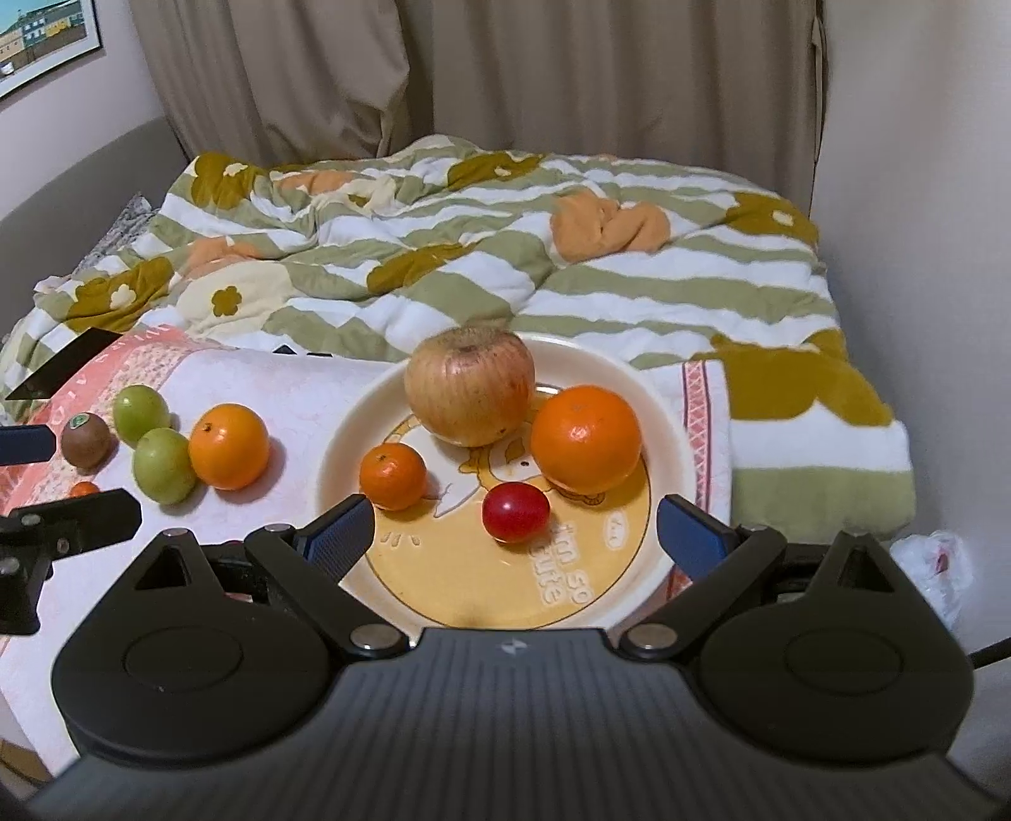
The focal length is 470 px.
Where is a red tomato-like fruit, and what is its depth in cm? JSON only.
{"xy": [514, 511], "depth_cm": 21.8}
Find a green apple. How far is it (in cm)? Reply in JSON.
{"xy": [163, 472], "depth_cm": 24.5}
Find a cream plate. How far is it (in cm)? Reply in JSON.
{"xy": [433, 568], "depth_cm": 22.5}
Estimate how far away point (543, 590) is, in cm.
21.2
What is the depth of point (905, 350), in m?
0.575
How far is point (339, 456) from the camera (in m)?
0.254
